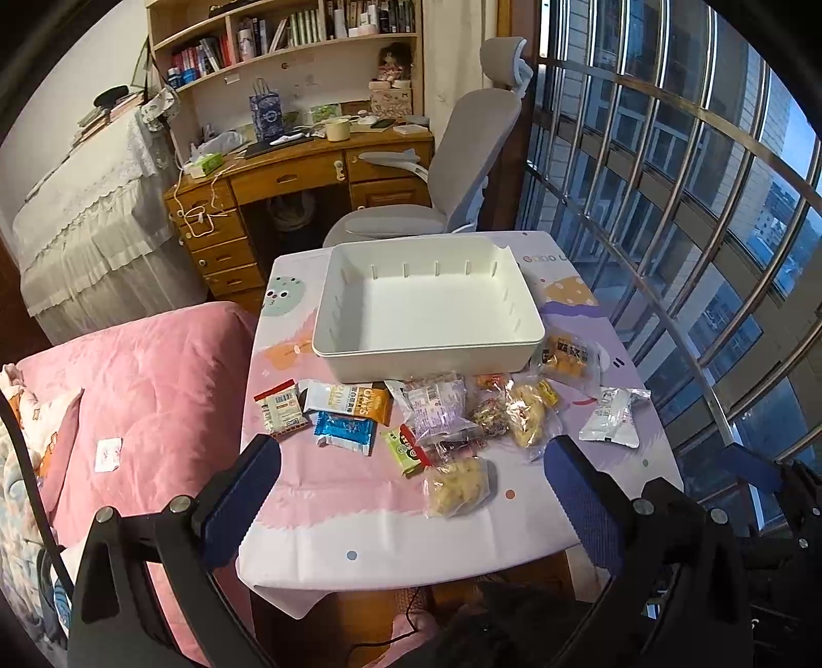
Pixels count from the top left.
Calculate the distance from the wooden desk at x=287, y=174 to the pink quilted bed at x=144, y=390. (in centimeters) Somewhere around 93.5 cm.
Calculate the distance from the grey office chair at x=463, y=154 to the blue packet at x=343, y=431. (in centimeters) Somewhere around 77.5 cm.
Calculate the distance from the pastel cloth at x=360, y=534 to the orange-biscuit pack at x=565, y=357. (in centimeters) Somewhere around 37.3 cm.
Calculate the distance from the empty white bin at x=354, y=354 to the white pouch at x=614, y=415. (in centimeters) Somewhere around 36.3 cm.
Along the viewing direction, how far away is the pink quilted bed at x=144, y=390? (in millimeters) The pink quilted bed at x=144, y=390 sits about 607 mm away.
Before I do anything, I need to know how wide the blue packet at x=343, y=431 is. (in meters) Approximately 0.042 m.
